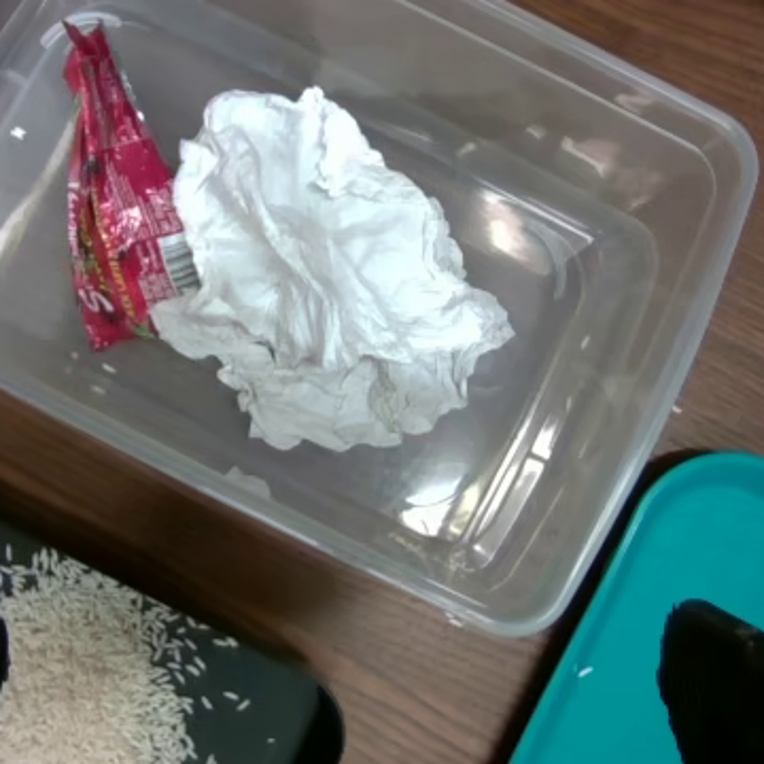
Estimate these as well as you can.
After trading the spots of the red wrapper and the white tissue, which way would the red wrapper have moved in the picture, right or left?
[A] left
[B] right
B
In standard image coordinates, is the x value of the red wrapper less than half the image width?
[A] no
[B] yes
B
